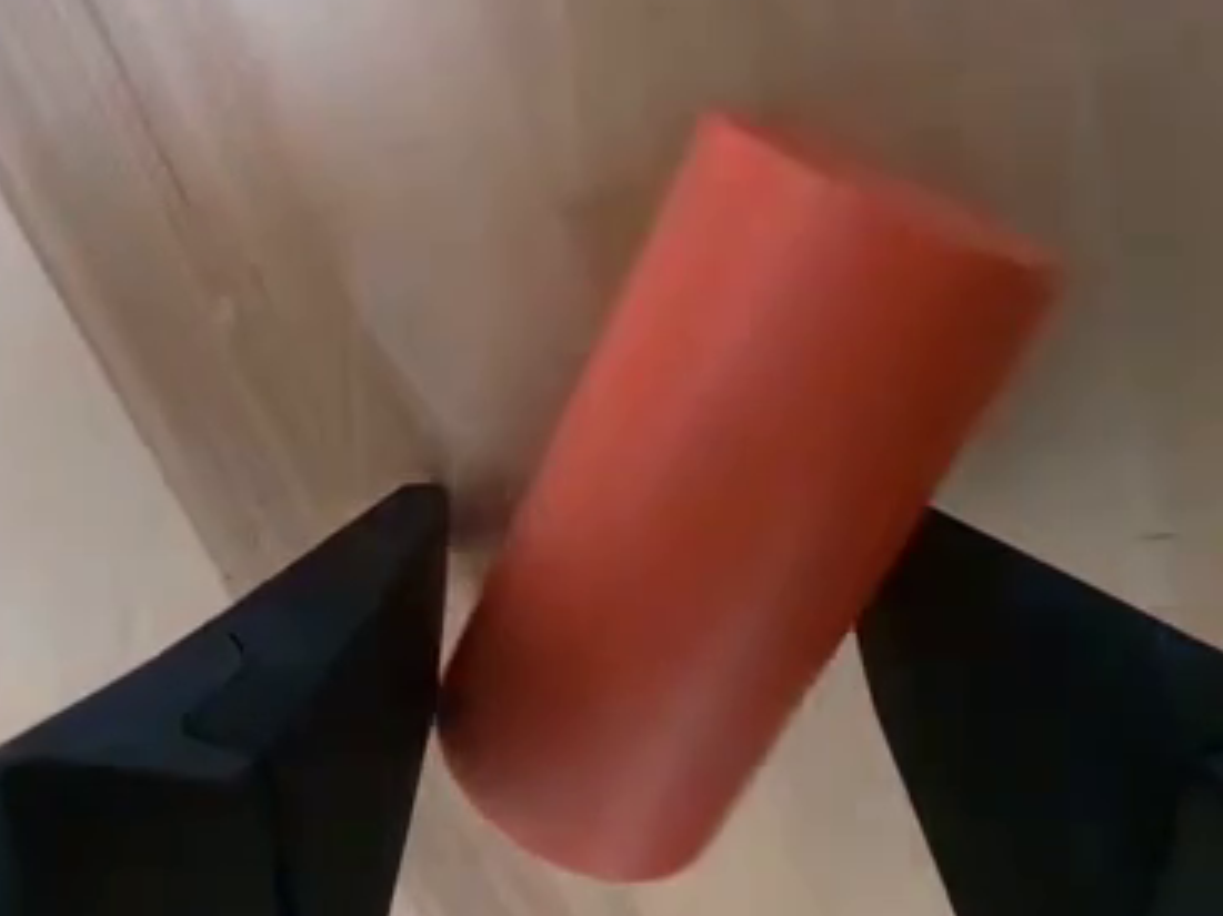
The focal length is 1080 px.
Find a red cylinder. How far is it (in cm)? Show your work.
Location: (738, 487)
Endpoints: (553, 432), (875, 593)
Apparent size = sqrt((875 - 553)**2 + (593 - 432)**2) = 360 px
True size ~ 2.8 cm
Distance = focal length * true size / apparent size = 1080 * 2.8 / 360 = 8.4 cm
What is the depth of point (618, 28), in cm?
8.9
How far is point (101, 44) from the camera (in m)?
0.089
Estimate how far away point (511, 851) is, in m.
0.125
